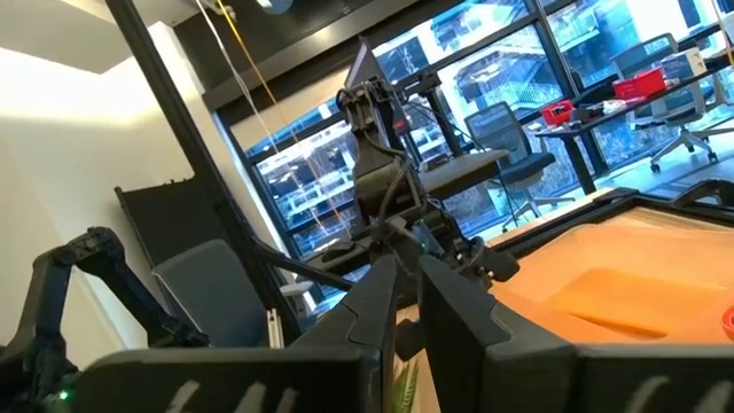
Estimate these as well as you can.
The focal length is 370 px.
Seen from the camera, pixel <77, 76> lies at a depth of 297 cm.
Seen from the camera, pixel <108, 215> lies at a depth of 260 cm.
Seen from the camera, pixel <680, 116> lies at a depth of 300 cm.
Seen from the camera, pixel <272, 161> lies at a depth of 373 cm.
